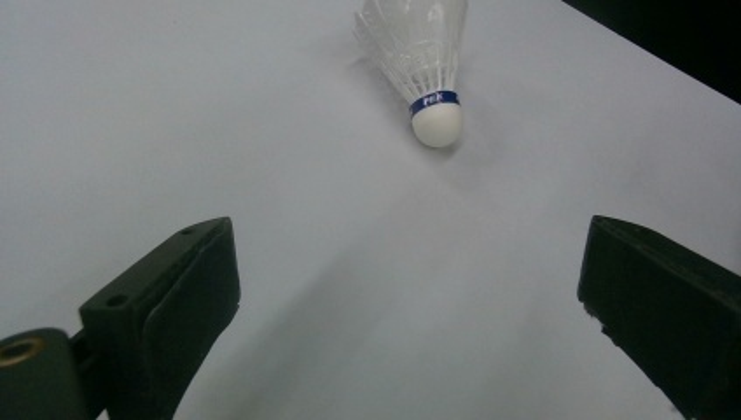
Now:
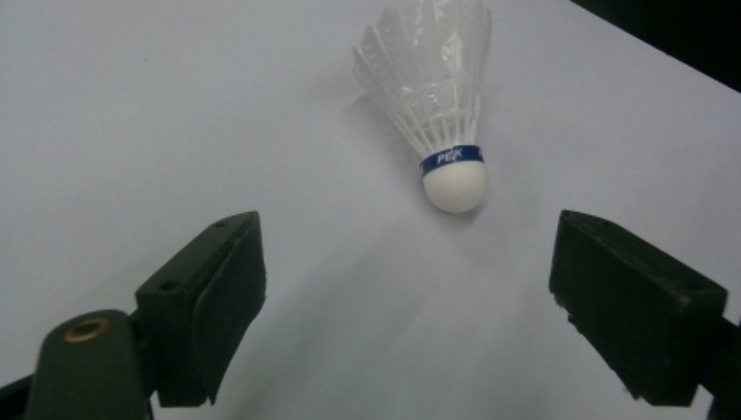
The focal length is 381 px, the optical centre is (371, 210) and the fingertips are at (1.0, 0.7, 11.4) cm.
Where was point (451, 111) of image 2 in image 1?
[434, 63]
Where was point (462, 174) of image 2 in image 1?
[442, 113]
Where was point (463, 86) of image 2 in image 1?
[444, 44]
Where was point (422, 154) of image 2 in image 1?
[410, 100]
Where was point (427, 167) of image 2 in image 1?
[415, 109]
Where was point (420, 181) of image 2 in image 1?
[409, 122]
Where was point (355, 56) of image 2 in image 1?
[357, 20]
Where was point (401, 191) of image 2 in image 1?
[393, 132]
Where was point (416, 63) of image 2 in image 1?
[407, 25]
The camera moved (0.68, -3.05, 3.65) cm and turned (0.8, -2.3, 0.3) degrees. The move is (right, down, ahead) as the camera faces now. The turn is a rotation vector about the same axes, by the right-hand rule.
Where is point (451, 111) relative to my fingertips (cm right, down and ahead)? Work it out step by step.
In image 1: (434, 63)
Lens distortion: small
Corrected for the turn = (434, 63) rotated by (-0.8, 2.3, -0.3) degrees = (449, 68)
Shift in y = 68 - 111 = -43 px
Pixels from centre = 68 - 210 = -142 px
Depth = (focal length · move down - pixels from centre · move ahead) / shift = (381 · (-3.05) - (-142) · 3.65) / (-43) = (-1162.05 - (-518.3)) / (-43) = -643.75 / (-43) = 15.0 cm
Right of the camera = (x - centre x) · depth / focal length = (451 - 371) · 15.0 / 381 = 3.1 cm
Down from the camera = (y - centre y) · depth / focal length = (111 - 210) · 15.0 / 381 = -3.9 cm
From the fingertips = (right, down, depth) - fingertips = (3.1, -3.9, 15.0) - (1.0, 0.7, 11.4) = (2.1, -4.6, 3.6) cm
Between the fingers? no
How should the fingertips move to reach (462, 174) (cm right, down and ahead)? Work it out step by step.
In image 1: (442, 113)
Lens distortion: small
Corrected for the turn = (442, 113) rotated by (-0.8, 2.3, -0.3) degrees = (457, 117)
Shift in y = 117 - 174 = -57 px
Pixels from centre = 117 - 210 = -93 px
Depth = (focal length · move down - pixels from centre · move ahead) / shift = (381 · (-3.05) - (-93) · 3.65) / (-57) = (-1162.05 - (-339.45)) / (-57) = -822.6 / (-57) = 14.4 cm
Right of the camera = (x - centre x) · depth / focal length = (462 - 371) · 14.4 / 381 = 3.4 cm
Down from the camera = (y - centre y) · depth / focal length = (174 - 210) · 14.4 / 381 = -1.4 cm
From the fingertips = (right, down, depth) - fingertips = (3.4, -1.4, 14.4) - (1.0, 0.7, 11.4) = (2.4, -2.1, 3.0) cm
Between the fingers? no
